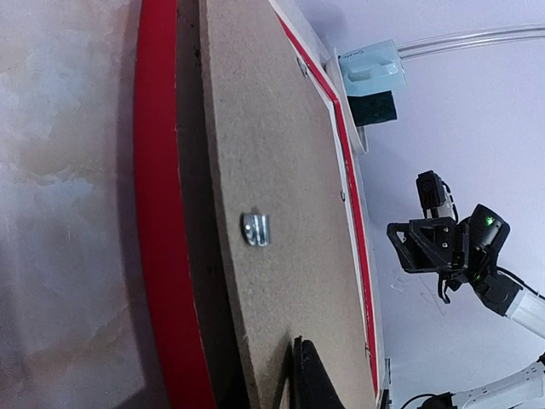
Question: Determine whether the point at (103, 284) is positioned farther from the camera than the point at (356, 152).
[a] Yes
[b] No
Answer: b

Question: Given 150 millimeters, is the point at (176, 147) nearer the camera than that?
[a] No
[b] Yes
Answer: b

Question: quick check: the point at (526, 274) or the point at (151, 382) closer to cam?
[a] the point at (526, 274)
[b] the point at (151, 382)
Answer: b

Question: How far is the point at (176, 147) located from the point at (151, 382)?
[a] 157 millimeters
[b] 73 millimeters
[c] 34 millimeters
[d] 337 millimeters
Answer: b

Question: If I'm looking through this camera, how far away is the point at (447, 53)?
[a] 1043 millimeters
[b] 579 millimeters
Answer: b

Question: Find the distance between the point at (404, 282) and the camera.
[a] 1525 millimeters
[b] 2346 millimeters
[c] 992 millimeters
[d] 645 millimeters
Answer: d

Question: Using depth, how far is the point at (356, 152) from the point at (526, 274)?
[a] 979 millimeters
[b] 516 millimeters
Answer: b

